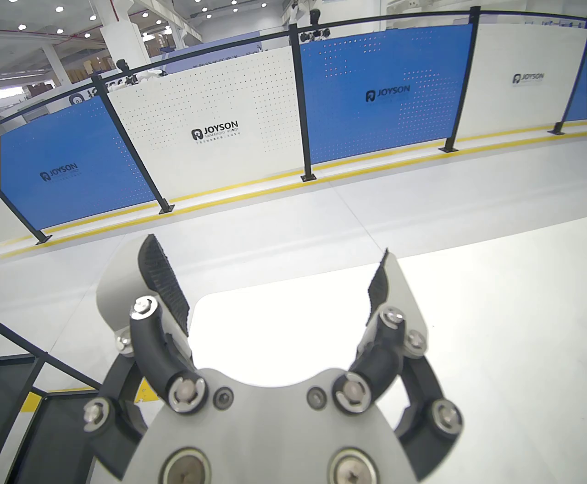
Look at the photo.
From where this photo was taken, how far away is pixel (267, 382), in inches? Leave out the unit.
13.2

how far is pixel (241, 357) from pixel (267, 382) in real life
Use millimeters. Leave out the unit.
61

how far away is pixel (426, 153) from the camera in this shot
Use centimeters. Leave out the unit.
207.7

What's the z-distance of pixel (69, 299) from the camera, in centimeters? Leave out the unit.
145.3

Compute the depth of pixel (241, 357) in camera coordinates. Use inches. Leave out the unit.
14.6

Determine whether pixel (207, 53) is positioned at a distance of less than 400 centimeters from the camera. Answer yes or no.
yes

